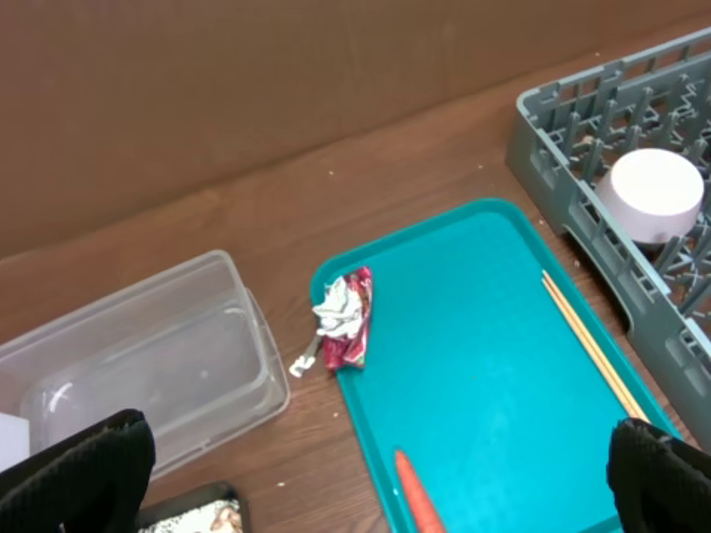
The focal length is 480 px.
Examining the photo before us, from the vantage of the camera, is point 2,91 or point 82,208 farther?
point 82,208

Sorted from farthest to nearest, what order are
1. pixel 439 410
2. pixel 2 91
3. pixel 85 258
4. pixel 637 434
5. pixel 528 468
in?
pixel 85 258 → pixel 2 91 → pixel 439 410 → pixel 528 468 → pixel 637 434

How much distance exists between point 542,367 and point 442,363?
0.373 ft

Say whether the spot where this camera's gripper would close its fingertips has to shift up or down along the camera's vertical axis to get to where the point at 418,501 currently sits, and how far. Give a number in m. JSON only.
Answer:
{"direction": "down", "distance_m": 0.200}

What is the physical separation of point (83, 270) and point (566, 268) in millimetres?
691

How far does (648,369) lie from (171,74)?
2.218 ft

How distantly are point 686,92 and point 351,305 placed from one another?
581 millimetres

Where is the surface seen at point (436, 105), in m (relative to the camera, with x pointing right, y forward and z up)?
(0.134, 0.790, 0.266)

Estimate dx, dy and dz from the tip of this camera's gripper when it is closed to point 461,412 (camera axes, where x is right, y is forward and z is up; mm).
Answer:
(113, 432, -128)

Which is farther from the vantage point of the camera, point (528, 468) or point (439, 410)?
point (439, 410)

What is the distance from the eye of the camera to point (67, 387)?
634 millimetres

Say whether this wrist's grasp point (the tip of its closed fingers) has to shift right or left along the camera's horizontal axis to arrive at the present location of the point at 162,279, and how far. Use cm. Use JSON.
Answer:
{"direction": "left", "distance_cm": 23.0}

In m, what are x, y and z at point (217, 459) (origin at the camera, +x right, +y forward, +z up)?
(-0.157, 0.554, -0.220)

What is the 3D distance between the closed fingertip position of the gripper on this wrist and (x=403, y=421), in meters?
0.462

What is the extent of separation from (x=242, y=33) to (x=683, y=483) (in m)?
0.661

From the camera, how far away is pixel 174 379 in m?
0.611

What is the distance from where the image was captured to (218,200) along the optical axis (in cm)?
76.8

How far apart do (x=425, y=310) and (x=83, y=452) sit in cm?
53.8

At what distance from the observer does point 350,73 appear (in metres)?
0.700

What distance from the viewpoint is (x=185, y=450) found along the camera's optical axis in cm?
54.9

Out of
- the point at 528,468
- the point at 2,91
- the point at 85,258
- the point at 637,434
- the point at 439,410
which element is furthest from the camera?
the point at 85,258

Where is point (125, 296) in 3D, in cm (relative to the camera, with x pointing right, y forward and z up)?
(-26.8, 57.5, -3.6)

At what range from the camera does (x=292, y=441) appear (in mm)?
548

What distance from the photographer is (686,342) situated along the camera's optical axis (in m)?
0.441

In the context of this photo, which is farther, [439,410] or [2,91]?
[2,91]

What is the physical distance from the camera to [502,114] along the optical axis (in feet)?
2.470

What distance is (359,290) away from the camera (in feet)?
1.975
